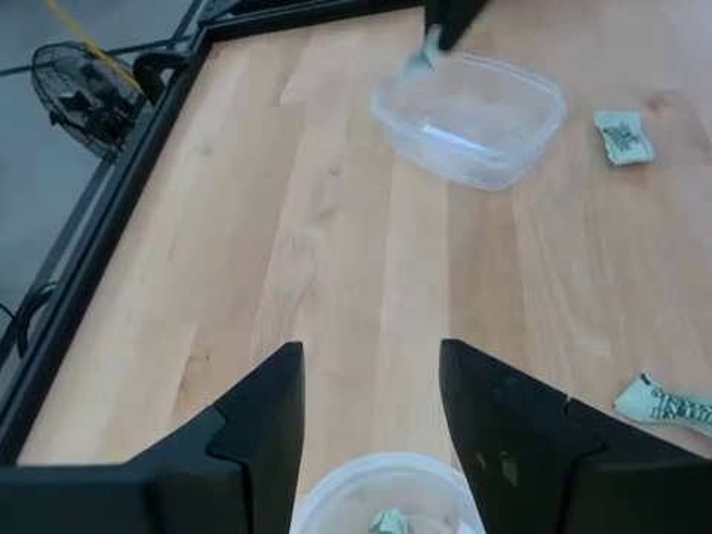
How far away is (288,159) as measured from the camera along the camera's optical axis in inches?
17.87

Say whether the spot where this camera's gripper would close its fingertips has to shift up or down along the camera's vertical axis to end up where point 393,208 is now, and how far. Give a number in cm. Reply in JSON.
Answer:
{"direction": "up", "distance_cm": 6.7}

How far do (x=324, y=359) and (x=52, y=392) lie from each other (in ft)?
0.702

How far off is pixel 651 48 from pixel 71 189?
2199mm

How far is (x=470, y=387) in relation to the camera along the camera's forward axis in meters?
0.088

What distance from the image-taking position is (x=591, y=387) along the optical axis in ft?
0.918

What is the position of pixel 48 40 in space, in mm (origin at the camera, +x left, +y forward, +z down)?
(2049, 3055, -1508)

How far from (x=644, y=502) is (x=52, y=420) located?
1.282 ft

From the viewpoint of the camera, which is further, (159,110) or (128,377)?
(159,110)

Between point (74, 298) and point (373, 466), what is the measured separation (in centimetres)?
29.3

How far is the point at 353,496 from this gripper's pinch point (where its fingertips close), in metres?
0.171

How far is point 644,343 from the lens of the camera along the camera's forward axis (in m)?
0.289

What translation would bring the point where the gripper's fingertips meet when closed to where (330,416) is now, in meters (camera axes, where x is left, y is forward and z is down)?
(0.019, 0.188, 0.073)

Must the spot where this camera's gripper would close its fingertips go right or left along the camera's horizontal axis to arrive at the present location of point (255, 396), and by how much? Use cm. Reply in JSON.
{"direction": "left", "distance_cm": 1.9}

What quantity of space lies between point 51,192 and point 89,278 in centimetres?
202.3

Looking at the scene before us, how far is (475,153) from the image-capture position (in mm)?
395

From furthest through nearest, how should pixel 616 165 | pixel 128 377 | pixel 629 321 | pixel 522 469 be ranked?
1. pixel 616 165
2. pixel 128 377
3. pixel 629 321
4. pixel 522 469

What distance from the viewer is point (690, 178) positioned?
0.351m

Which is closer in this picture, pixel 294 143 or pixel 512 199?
pixel 512 199

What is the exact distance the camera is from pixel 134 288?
39.5cm

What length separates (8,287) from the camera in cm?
174.4

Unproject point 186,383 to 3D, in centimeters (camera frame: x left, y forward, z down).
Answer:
(12.1, 33.2, 8.3)

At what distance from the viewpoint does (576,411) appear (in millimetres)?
72

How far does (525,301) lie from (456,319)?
0.046 metres

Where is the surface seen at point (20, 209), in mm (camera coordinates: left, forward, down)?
(1490, 2023, -254)

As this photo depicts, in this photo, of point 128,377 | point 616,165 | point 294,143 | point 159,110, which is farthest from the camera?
point 159,110
